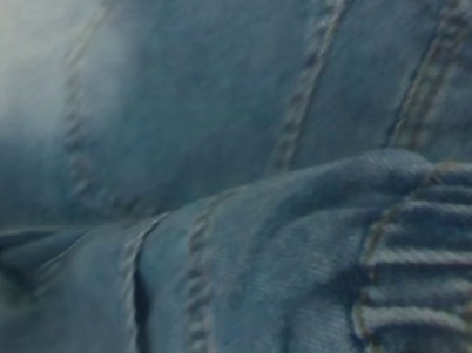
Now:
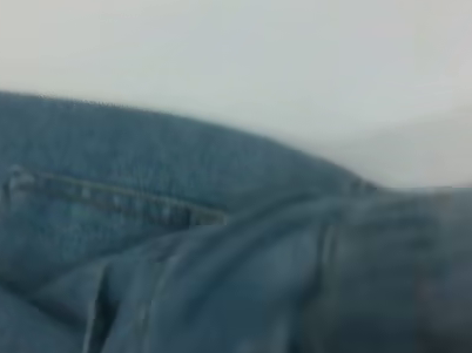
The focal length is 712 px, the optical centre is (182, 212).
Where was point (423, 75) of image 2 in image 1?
out of view
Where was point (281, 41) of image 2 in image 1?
out of view
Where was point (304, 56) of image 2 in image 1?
out of view
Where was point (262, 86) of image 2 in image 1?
out of view
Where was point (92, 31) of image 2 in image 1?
out of view
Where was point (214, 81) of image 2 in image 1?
out of view
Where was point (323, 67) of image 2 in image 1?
out of view
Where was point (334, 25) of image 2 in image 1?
out of view
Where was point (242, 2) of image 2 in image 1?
out of view
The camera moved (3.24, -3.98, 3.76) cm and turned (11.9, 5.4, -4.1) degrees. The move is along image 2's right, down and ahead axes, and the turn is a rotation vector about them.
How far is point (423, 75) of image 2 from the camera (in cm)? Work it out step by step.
Same point in image 1: out of view, so can't triangulate
Estimated depth ≈ 22.5 cm
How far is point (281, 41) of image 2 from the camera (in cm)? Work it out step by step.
Same point in image 1: out of view, so can't triangulate
Estimated depth ≈ 25.6 cm
